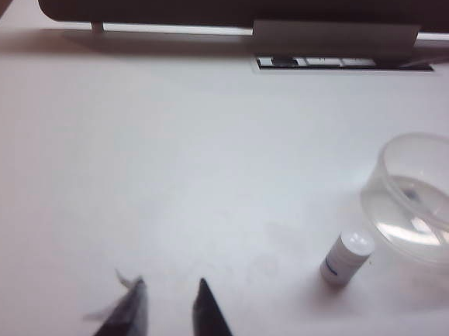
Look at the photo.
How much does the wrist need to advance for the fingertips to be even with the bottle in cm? 18.3cm or so.
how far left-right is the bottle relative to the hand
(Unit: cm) Just about 14.1cm to the right.
